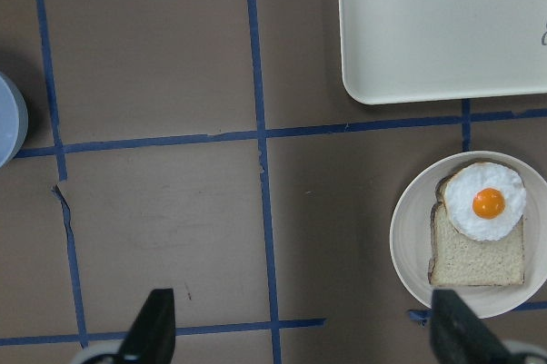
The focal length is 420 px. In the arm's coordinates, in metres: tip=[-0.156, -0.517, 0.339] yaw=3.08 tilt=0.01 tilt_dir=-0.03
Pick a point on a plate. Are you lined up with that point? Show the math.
Plate: at (411, 249)
Spot straight below the gripper: (279, 165)
Error right in the image ≈ 0.159 m
Error up in the image ≈ -0.102 m
Image right, in the arm's axes = (cos(yaw), sin(yaw)) = (cos(3.08), sin(3.08)) = (-0.998, 0.062)
Image up, in the arm's axes = (-sin(yaw), cos(yaw)) = (-0.062, -0.998)
Move = error right × image right + error up × image up = 0.159 × (-0.998, 0.062) + (-0.102) × (-0.062, -0.998) = (-0.152, 0.112) m
Goal = tip + move = (-0.156, -0.517) + (-0.152, 0.112) = (-0.308, -0.405) m
Distance to move = √((-0.152)² + 0.112²) = 0.189 m
Lined up (within 0.02 m)? 0.189 ≥ 0.02, so no
